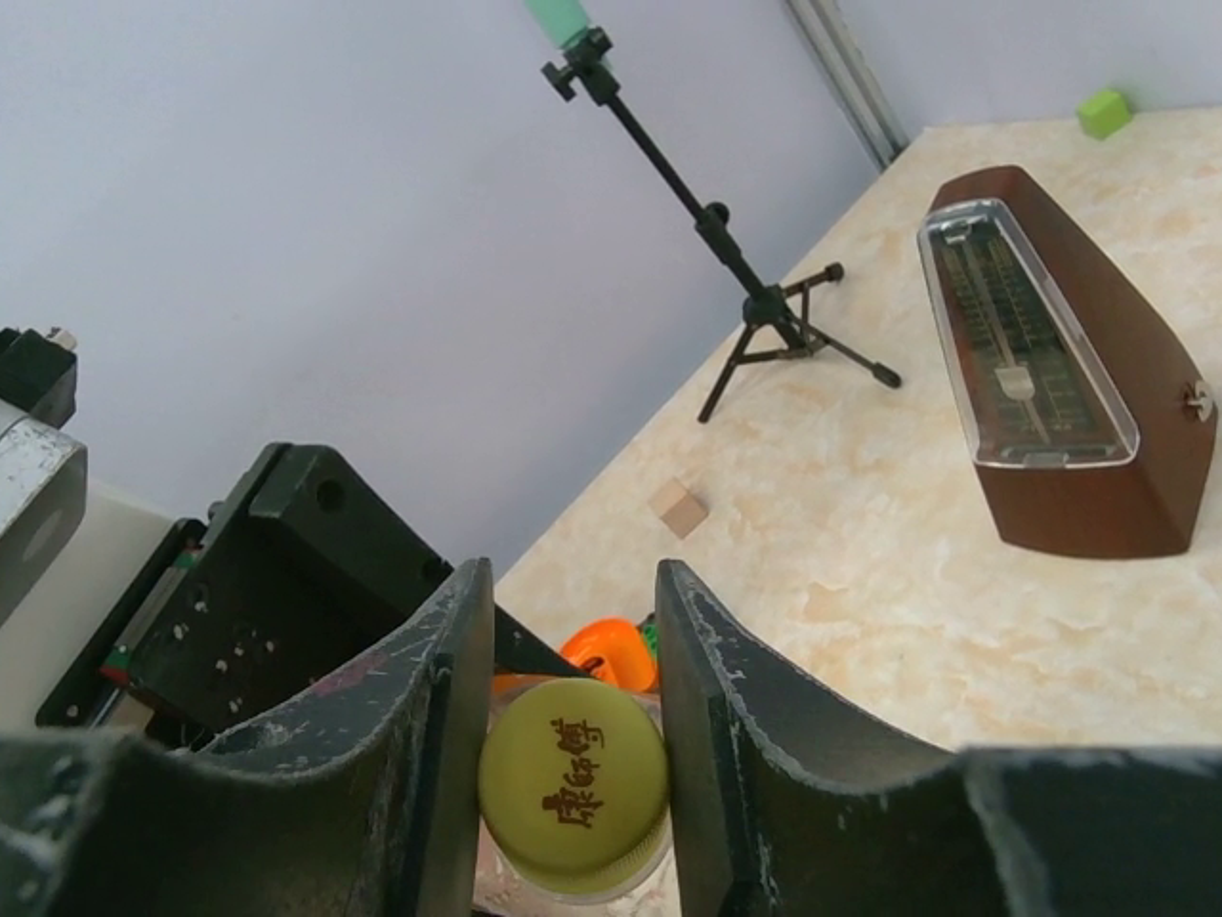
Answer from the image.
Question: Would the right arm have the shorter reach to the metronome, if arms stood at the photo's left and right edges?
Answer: Yes.

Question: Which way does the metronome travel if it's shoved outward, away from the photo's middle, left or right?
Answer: Right.

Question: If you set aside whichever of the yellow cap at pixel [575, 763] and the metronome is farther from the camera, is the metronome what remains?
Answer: No.

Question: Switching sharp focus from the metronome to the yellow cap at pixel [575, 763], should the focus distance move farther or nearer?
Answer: Nearer.

